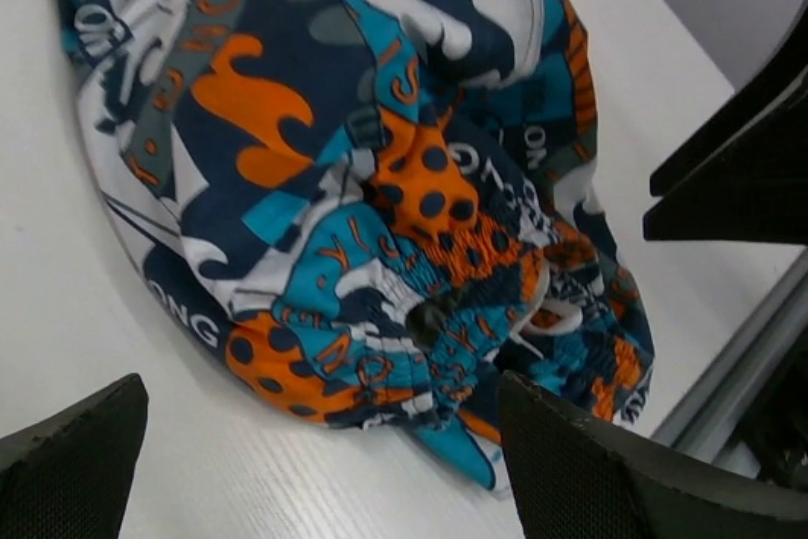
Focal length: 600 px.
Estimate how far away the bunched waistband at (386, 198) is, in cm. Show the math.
True size ≈ 23.4 cm
Endpoints: (128, 254), (595, 154)
Size in the image = √((595 − 128)² + (254 − 154)²) = 478 px
Distance from the camera = focal length × true size / size in the image = 600 × 23.4 / 478 = 29.4 cm
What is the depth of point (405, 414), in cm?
25.7
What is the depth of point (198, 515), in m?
0.236
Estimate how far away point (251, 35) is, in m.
0.234
